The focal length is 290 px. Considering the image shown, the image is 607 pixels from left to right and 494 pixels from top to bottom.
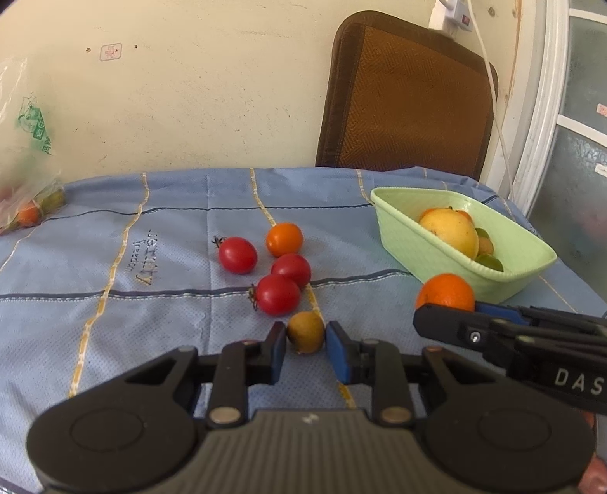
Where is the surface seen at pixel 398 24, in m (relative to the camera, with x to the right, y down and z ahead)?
(0.143, -0.347, 0.332)

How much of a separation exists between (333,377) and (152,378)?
0.105 m

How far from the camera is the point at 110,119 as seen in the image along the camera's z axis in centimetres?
32.1

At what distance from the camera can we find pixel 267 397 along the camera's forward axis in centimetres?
13.6

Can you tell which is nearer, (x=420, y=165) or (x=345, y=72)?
(x=345, y=72)

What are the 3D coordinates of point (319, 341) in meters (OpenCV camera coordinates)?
(0.009, 0.054, 0.158)

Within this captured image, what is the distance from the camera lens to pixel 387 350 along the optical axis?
0.096 m

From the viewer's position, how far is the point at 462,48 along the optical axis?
14.65 inches

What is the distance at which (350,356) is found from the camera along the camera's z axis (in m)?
0.105

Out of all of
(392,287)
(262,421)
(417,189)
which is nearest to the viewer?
(262,421)

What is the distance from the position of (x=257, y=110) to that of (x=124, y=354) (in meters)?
0.362

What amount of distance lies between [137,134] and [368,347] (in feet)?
1.361

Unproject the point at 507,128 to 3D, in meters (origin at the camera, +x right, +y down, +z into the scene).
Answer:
(0.462, -0.278, 0.498)

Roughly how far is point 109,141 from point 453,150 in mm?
601

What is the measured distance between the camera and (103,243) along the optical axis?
0.237 metres

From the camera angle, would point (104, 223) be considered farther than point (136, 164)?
No

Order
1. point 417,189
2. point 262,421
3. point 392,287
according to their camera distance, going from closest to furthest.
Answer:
1. point 262,421
2. point 392,287
3. point 417,189

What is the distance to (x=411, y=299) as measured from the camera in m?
0.221

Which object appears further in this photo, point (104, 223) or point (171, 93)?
point (171, 93)

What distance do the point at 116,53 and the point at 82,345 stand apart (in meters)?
0.381

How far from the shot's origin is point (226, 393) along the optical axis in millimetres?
67

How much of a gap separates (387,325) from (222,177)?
0.308 metres

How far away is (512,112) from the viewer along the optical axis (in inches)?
18.69
